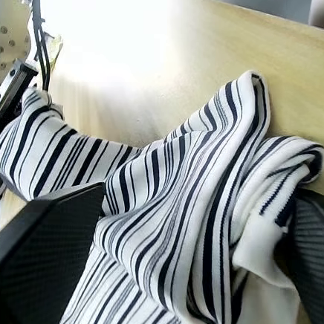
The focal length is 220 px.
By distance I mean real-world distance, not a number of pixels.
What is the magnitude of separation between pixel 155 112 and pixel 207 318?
0.504 ft

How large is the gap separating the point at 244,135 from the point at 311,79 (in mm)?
36

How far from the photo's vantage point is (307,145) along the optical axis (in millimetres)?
73

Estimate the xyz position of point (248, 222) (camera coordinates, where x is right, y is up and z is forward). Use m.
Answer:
(0.030, -0.021, 0.074)

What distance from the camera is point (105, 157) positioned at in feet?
0.554

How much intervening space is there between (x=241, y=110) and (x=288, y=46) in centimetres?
3.9

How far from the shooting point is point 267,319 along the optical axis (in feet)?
0.225

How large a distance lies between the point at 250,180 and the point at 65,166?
13.1 centimetres

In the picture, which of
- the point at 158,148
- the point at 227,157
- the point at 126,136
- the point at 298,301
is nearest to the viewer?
the point at 298,301

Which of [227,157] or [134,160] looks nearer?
[227,157]

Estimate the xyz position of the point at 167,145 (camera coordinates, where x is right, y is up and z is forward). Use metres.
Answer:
(0.004, 0.009, 0.134)

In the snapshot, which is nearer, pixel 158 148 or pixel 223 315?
pixel 223 315

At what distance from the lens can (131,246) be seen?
0.109m

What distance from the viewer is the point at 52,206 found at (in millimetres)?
69

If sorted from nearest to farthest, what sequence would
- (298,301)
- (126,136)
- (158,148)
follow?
(298,301), (158,148), (126,136)

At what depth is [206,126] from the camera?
0.122 m

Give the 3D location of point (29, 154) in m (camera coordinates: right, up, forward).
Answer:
(-0.089, 0.004, 0.169)

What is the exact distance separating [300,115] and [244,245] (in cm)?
5.8

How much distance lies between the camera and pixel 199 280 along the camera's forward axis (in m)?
0.079

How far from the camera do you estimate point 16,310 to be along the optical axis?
56 millimetres

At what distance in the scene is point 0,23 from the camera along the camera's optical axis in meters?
0.231

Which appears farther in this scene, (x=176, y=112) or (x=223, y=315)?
(x=176, y=112)
